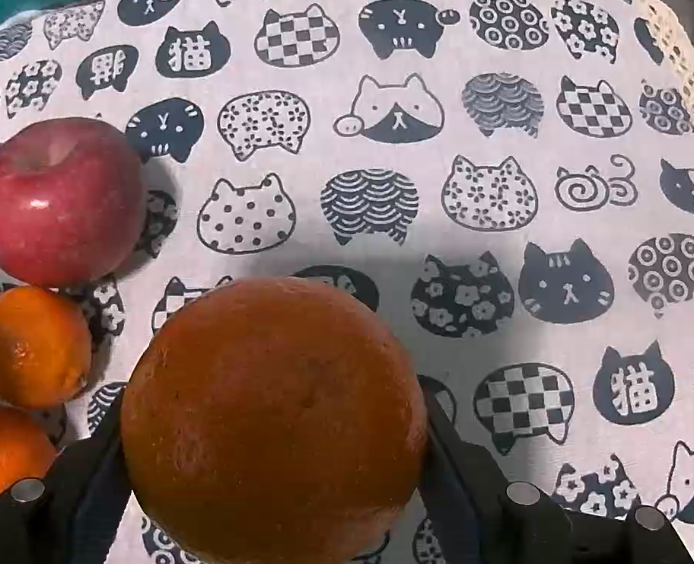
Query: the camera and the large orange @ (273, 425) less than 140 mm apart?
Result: Yes
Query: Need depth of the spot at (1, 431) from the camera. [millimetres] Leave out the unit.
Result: 129
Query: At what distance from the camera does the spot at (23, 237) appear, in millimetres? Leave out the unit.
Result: 133
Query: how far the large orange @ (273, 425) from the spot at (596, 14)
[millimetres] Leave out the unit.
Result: 258
